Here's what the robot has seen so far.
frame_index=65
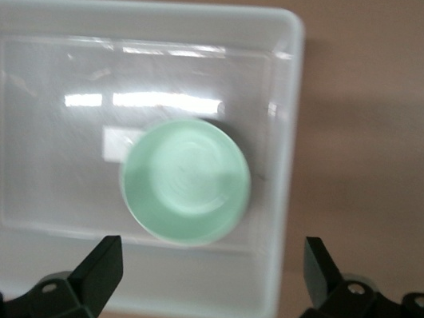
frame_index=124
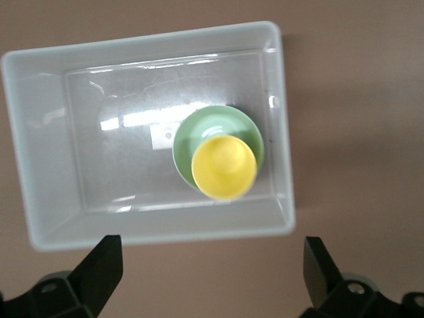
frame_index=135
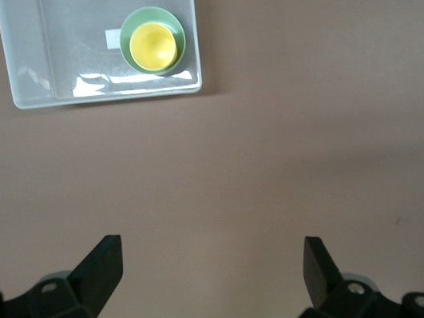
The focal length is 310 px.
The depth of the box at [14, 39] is 20.4 in.
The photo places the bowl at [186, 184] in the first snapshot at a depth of 12.9 in.
